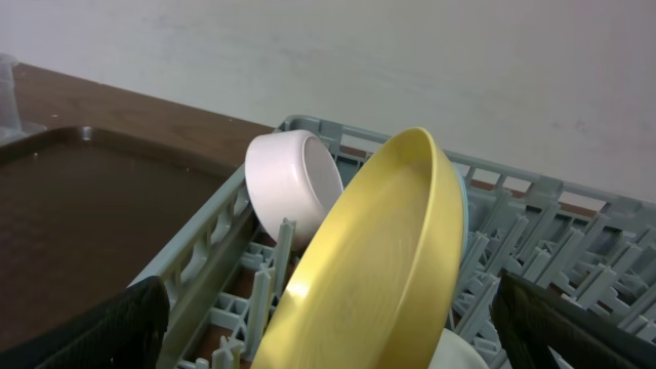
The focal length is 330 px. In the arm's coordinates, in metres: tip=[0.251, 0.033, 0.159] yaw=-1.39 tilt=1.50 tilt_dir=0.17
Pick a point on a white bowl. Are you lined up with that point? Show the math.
White bowl: at (294, 186)
Where the gripper would land if lowered vertically: below the image
Offset right in the image: about -0.017 m
Offset up in the image: about 0.175 m
Image right, in the arm's axes = (cos(yaw), sin(yaw)) = (cos(-1.39), sin(-1.39)) = (0.180, -0.984)
Image up, in the arm's axes = (-sin(yaw), cos(yaw)) = (0.984, 0.180)
Move = offset right * image right + offset up * image up = -0.017 * (0.180, -0.984) + 0.175 * (0.984, 0.180) = (0.169, 0.048) m
New position = tip + move = (0.251, 0.033) + (0.169, 0.048) = (0.420, 0.081) m
Distance to move = sqrt(0.169^2 + 0.048^2) = 0.176 m
Lined up (within 0.02 m)? 0.176 >= 0.02, so no
